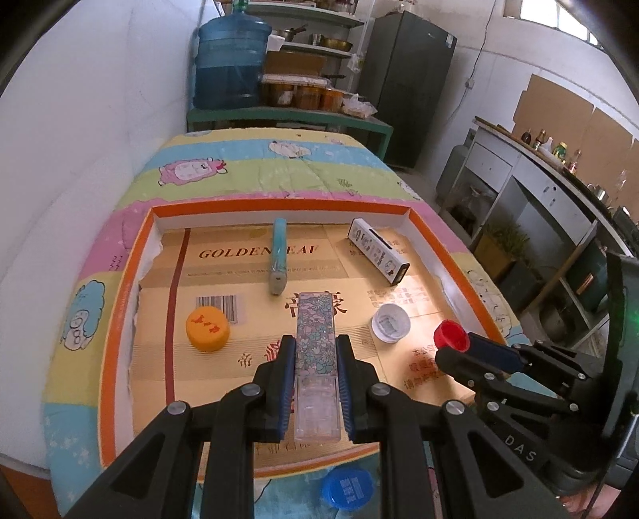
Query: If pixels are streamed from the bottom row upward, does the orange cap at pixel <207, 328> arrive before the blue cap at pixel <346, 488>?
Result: no
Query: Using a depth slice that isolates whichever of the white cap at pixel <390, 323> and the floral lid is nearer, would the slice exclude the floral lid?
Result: no
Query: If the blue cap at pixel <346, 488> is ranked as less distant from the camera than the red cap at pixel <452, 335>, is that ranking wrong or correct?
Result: correct
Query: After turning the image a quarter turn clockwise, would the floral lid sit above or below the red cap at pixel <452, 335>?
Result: above
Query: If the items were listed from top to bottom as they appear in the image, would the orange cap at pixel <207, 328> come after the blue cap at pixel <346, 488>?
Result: no
